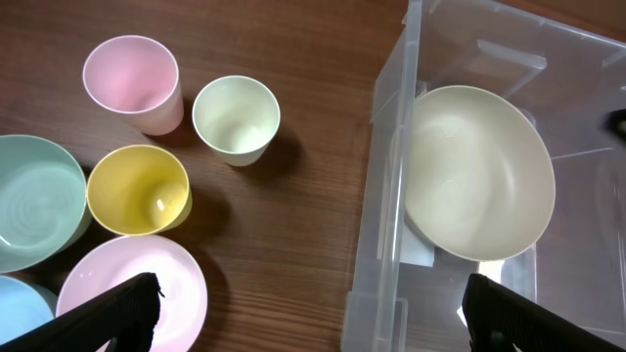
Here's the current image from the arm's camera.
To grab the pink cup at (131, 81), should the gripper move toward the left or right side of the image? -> left
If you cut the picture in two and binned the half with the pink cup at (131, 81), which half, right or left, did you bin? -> left
